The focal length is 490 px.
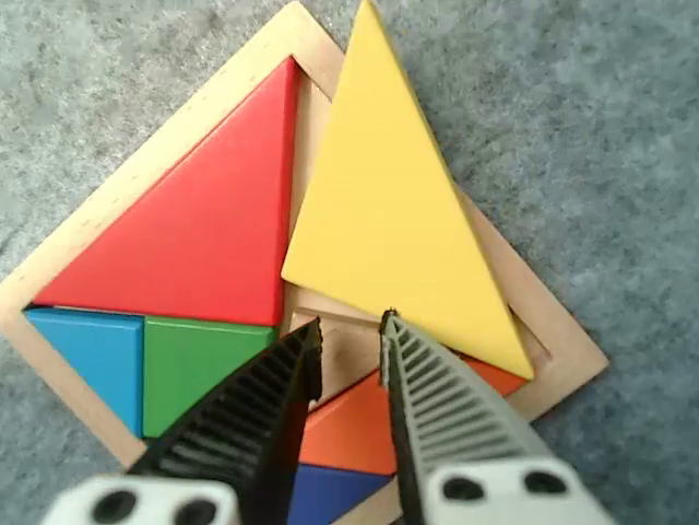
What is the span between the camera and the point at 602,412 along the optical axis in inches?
5.32

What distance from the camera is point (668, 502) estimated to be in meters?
0.14

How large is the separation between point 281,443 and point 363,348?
4.1 cm

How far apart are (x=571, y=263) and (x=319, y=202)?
0.223ft

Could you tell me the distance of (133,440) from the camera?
0.460 ft

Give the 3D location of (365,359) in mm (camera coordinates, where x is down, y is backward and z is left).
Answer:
(25, -130, -4)

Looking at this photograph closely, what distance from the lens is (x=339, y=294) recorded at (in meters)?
0.13

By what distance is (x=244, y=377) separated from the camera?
0.339 feet

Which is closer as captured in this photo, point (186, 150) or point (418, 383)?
point (418, 383)

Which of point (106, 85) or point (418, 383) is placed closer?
point (418, 383)

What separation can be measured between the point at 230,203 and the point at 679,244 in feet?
0.38

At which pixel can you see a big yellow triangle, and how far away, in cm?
[388, 219], 12.1 cm

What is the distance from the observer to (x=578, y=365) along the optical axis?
0.411ft

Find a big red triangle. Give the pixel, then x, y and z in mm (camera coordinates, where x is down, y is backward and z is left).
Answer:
(197,230), at (-8, -128, 39)

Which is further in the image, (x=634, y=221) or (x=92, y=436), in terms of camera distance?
(x=92, y=436)

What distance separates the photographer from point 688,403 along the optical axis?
0.434 ft

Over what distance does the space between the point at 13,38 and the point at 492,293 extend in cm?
14.6

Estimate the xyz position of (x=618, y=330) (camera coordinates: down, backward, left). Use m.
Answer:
(0.018, -0.131, -0.072)

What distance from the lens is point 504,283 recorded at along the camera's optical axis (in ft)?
0.41

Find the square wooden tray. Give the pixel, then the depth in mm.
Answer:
(131,186), 128 mm
